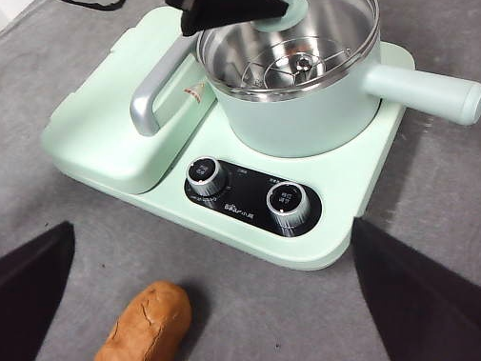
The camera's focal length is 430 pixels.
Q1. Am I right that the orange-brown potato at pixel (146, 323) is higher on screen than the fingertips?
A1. No.

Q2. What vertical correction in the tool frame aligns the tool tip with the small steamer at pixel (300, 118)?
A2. 0.045 m down.

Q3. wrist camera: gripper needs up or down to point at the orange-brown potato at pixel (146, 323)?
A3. Down.

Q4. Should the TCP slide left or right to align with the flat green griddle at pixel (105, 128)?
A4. Left.

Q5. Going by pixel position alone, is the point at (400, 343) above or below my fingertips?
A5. Below.

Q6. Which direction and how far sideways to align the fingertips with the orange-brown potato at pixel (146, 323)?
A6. 0.054 m left.

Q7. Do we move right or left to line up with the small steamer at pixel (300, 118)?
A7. Right.

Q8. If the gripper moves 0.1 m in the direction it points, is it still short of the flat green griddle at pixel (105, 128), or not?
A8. Yes.

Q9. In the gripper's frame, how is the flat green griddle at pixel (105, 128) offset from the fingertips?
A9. 0.114 m left, 0.090 m down, 0.321 m forward.

